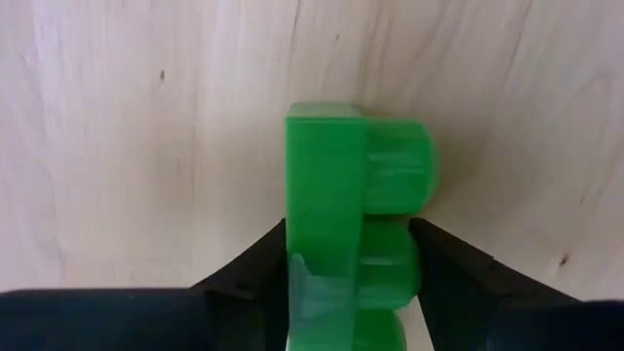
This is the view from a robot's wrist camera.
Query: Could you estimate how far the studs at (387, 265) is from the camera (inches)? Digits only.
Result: 3.3
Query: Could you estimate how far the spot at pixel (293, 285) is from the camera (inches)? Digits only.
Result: 3.2
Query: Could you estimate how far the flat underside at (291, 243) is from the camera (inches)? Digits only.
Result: 3.1
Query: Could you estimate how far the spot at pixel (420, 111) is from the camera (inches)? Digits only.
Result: 4.0
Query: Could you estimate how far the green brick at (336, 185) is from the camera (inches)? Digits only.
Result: 3.0
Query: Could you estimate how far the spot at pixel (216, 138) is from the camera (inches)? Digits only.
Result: 4.0
